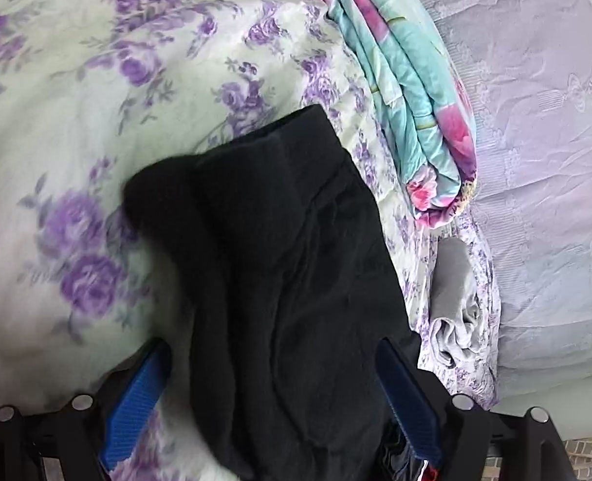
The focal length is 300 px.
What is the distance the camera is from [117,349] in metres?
0.08

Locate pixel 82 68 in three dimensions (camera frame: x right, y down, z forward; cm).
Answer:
(-6.1, -5.3, 6.0)

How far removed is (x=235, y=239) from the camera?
85 mm

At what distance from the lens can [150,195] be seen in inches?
3.32

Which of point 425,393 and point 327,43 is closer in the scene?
point 425,393

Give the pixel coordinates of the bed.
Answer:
[9,148]

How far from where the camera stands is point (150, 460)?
0.248 feet

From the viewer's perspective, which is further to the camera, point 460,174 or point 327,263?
point 460,174

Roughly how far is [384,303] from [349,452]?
0.12 m

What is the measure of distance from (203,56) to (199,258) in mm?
98

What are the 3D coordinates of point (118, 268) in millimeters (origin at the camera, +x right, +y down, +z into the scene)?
(-57, 8, 83)

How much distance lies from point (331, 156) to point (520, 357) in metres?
1.15

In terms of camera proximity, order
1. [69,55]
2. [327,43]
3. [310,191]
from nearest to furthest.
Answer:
1. [69,55]
2. [310,191]
3. [327,43]

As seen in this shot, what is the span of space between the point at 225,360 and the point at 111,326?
0.04 meters

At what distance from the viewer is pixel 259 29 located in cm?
15.6

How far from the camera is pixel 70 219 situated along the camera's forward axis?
2.75 inches

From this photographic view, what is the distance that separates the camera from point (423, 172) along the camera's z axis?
0.35 meters

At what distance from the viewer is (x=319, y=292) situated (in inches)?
5.59
